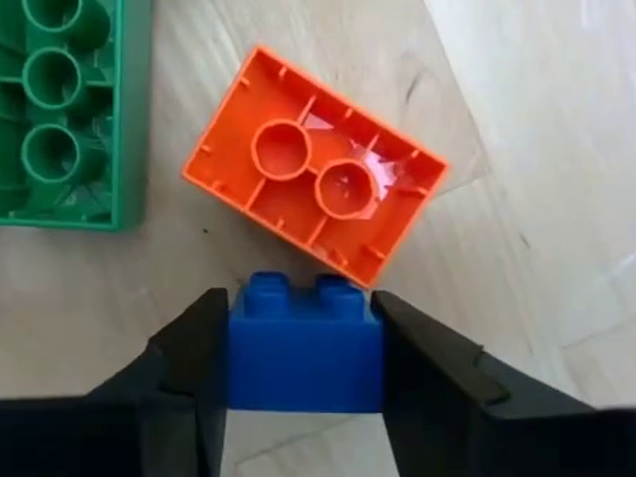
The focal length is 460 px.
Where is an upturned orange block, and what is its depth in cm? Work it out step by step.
Location: (318, 164)
Endpoints: (218, 108), (408, 226)
Size in pixels = √((408 − 218)² + (226 − 108)²) = 224 px
Physical size ≈ 4.6 cm
Depth = focal length × physical size ÷ size in pixels = 460 × 4.6 ÷ 224 = 9.4 cm
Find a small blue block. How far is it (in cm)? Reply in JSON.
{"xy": [303, 345], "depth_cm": 8.8}
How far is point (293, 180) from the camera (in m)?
0.09
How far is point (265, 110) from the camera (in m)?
0.10
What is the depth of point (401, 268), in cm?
11.9
